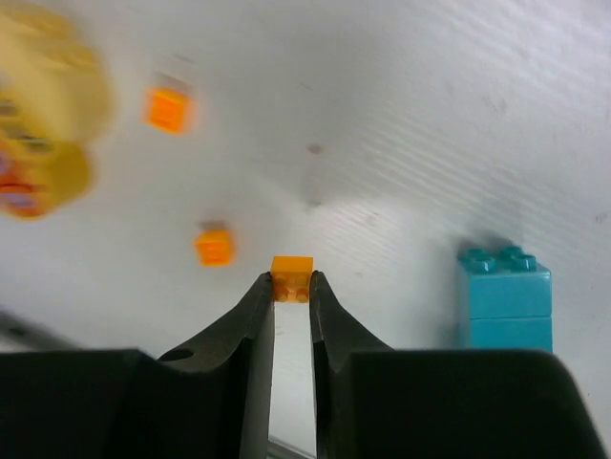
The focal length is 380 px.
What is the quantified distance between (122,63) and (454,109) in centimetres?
15.0

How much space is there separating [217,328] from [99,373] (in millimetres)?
60

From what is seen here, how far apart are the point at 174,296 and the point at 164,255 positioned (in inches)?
1.16

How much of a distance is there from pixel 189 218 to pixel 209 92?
0.223 feet

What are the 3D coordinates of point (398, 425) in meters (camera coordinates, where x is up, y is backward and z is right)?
(-0.015, -0.030, 0.007)

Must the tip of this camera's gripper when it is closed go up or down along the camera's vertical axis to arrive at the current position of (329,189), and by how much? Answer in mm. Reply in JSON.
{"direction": "up", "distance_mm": 40}

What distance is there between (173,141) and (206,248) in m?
0.056

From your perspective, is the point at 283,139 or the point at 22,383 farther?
the point at 283,139

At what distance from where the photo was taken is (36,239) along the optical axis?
9.07 inches

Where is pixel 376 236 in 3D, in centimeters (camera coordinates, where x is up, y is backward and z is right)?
(-0.2, -19.0, 3.5)

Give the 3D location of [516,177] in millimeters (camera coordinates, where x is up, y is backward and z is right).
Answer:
(24, -165, 92)

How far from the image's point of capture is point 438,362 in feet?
0.108

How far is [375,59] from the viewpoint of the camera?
0.504 ft

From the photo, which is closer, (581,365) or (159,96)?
(159,96)

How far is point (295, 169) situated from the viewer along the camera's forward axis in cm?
18.1

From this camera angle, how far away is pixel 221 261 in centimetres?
20.0

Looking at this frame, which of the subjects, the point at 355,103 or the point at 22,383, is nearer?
the point at 22,383

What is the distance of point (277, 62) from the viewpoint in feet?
0.527

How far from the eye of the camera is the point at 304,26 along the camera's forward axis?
153 millimetres

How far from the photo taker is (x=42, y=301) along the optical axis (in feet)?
0.839

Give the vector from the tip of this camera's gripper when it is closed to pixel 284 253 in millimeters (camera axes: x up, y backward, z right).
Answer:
(8, -55, -7)

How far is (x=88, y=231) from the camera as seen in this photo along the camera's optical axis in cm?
22.0

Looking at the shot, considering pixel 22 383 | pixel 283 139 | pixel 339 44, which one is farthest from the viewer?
pixel 283 139

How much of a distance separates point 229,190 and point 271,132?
0.125 feet

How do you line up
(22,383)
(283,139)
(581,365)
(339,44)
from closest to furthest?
(22,383)
(339,44)
(283,139)
(581,365)

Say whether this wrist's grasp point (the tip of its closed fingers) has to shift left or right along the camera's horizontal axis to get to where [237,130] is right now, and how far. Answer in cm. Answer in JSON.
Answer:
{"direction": "left", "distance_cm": 2.8}

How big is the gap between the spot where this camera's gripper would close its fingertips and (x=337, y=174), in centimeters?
5.8
